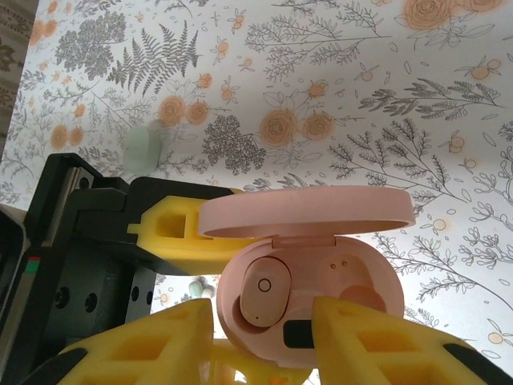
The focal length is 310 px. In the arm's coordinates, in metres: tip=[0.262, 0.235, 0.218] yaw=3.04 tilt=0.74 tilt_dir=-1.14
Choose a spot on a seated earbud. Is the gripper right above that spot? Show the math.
Seated earbud: at (266, 284)
Where the gripper would land: (270, 308)
Error right in the image ≈ -0.001 m
Error up in the image ≈ 0.007 m
Image right, in the arm's axes = (cos(yaw), sin(yaw)) = (cos(3.04), sin(3.04)) = (-0.995, 0.101)
Image up, in the arm's axes = (-sin(yaw), cos(yaw)) = (-0.101, -0.995)
Move = error right × image right + error up × image up = -0.001 × (-0.995, 0.101) + 0.007 × (-0.101, -0.995) = (0.000, -0.007) m
Target = tip + move = (0.262, 0.235) + (0.000, -0.007) = (0.262, 0.228) m
Distance to move = √(0.000² + (-0.007)²) = 0.007 m
Lined up (within 0.02 m)? 0.007 < 0.02, so yes
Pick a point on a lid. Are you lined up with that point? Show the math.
Lid: at (332, 210)
Where the gripper would land: (270, 308)
Error right in the image ≈ 0.027 m
Error up in the image ≈ 0.026 m
Image right, in the arm's axes = (cos(yaw), sin(yaw)) = (cos(3.04), sin(3.04)) = (-0.995, 0.101)
Image up, in the arm's axes = (-sin(yaw), cos(yaw)) = (-0.101, -0.995)
Move = error right × image right + error up × image up = 0.027 × (-0.995, 0.101) + 0.026 × (-0.101, -0.995) = (-0.029, -0.023) m
Target = tip + move = (0.262, 0.235) + (-0.029, -0.023) = (0.233, 0.212) m
Distance to move = √((-0.029)² + (-0.023)²) = 0.037 m
Lined up (within 0.02 m)? 0.037 ≥ 0.02, so no
